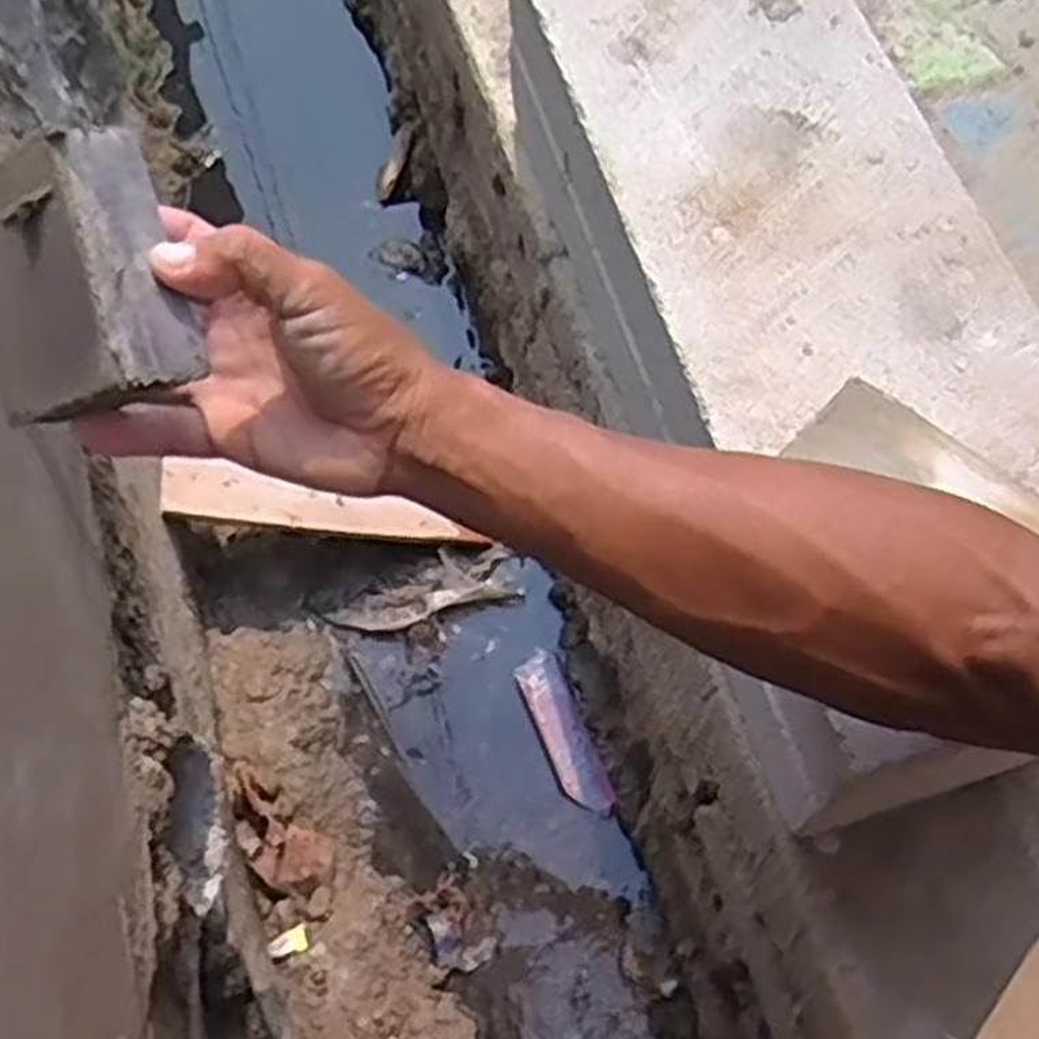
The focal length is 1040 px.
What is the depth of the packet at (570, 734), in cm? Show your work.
Endpoints: (531, 656), (599, 815)
Real size ≈ 16.1 cm
Apparent size = √((599 - 531)² + (815 - 656)²) = 173 px
Distance = focal length × real size / apparent size = 1040 × 16.1 / 173 = 96.8 cm
